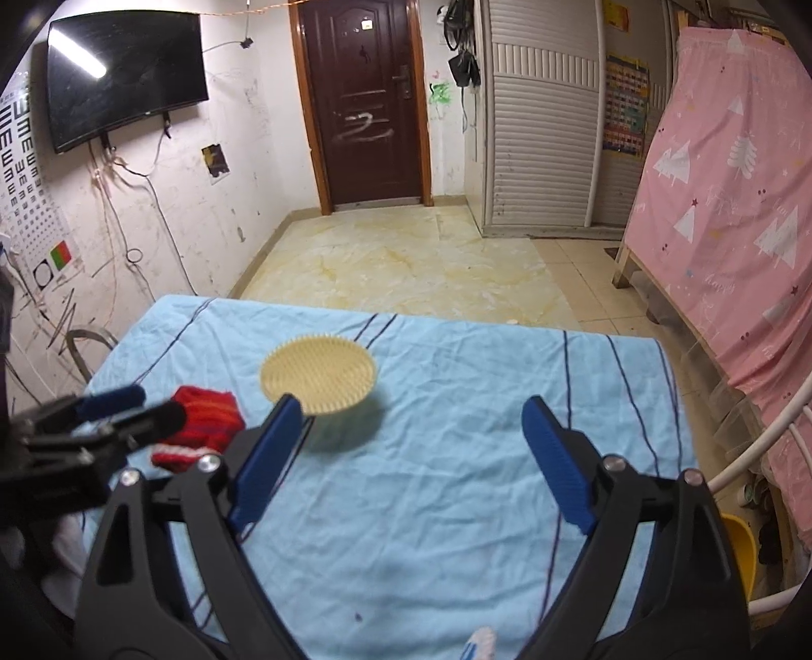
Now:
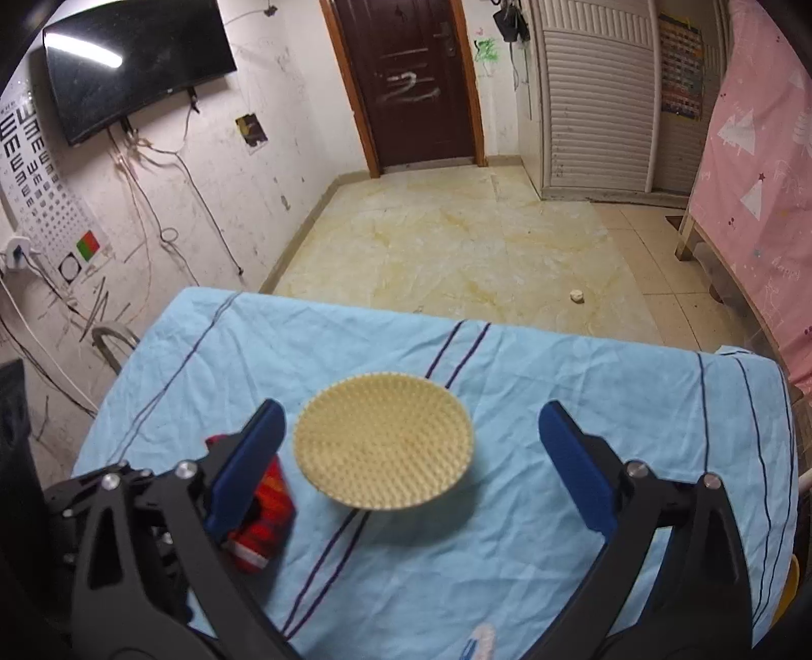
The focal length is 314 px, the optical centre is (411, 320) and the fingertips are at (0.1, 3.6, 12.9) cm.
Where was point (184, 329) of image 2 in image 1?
[167, 324]
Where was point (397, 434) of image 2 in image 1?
[330, 374]
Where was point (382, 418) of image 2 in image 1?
[318, 362]
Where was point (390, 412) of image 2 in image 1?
[323, 360]
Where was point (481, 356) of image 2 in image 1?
[388, 332]
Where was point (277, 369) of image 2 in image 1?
[245, 347]
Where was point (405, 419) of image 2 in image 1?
[333, 365]
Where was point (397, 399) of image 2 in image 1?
[328, 350]
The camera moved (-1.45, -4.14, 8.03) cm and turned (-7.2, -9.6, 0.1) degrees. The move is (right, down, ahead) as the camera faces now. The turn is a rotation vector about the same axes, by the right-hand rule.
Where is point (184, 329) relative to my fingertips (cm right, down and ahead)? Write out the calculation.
In image 1: (167, 324)
Lens distortion: too large to triangulate
Depth by eye ≈ 24.7 cm
Right of the camera ≈ -22.1 cm
Down from the camera ≈ 0.9 cm
Offset = (right, down, depth) − fingertips = (-22.1, 0.9, 24.7) − (0.1, 3.6, 12.9) = (-22.2, -2.7, 11.8) cm
Between the fingers? no
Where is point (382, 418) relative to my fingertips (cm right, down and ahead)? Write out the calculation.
In image 1: (318, 362)
Lens distortion: small
With the camera's turn undone = (318, 362) rotated by (7.2, 9.6, -0.1) degrees = (374, 322)
Shift in y = 322 − 418 = -96 px
Pixels from centre = 322 − 320 = 2 px
Depth = (focal length × move down − pixels from centre × move ahead) / shift = (314 × (-4.14) − 2 × 8.03) / (-96) = (-1299.96 − 16.06) / (-96) = -1316.02 / (-96) = 13.7 cm
Right of the camera ≈ -1.3 cm
Down from the camera ≈ 4.5 cm
Offset = (right, down, depth) − fingertips = (-1.3, 4.5, 13.7) − (0.1, 3.6, 12.9) = (-1.4, 0.9, 0.8) cm
Between the fingers? maybe
